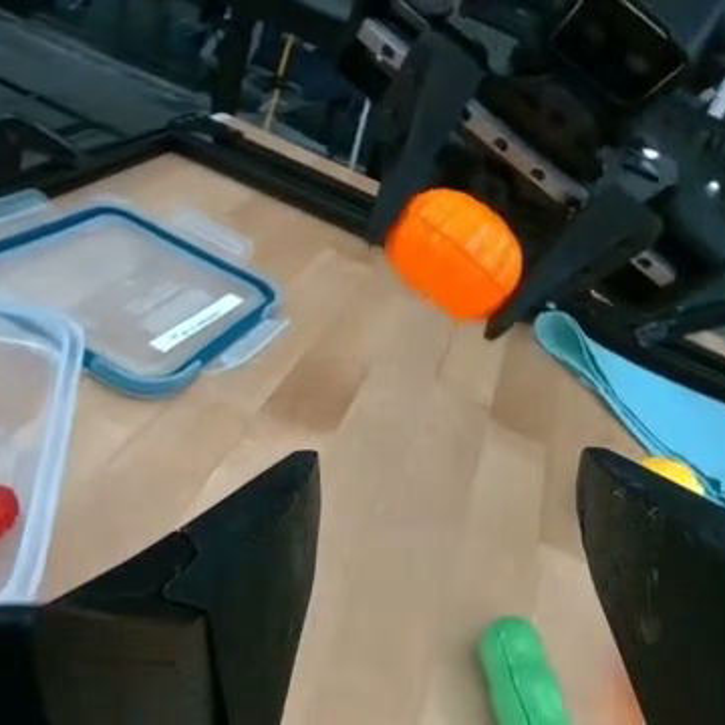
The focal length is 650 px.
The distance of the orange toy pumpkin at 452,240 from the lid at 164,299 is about 28 cm.
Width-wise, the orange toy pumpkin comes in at 5 cm.
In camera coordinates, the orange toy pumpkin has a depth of 22 cm.
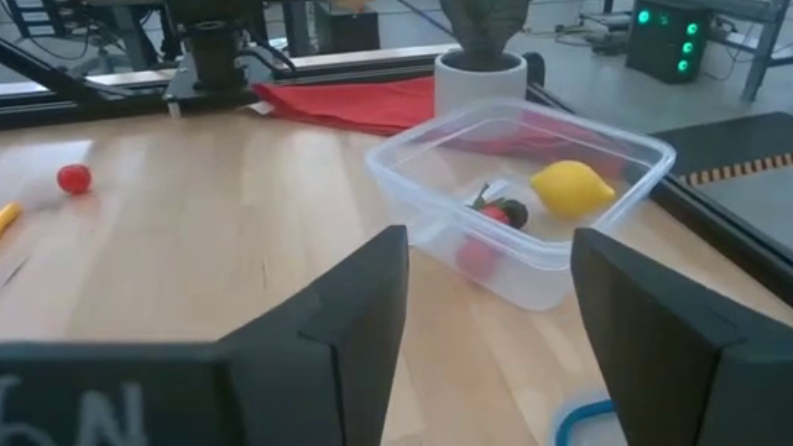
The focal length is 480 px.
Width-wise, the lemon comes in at 5 cm.
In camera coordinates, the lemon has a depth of 36 cm.
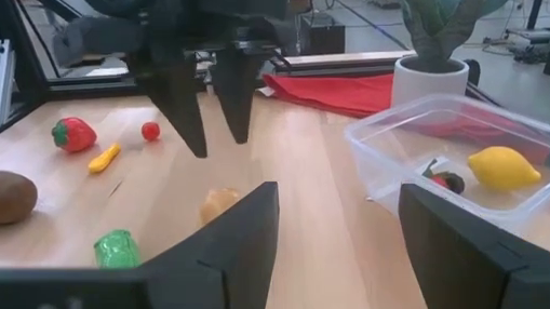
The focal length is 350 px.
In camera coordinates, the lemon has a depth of 33 cm.
